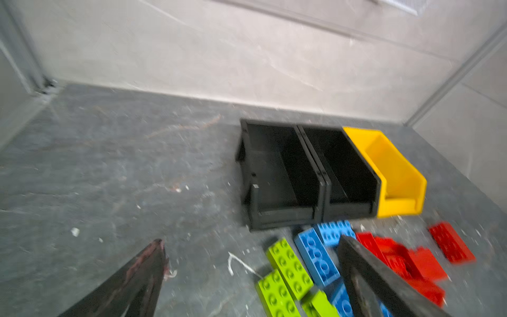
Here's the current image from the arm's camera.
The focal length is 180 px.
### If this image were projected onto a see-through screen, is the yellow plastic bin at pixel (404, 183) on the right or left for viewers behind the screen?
left

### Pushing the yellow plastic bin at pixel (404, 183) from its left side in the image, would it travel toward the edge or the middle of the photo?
the edge

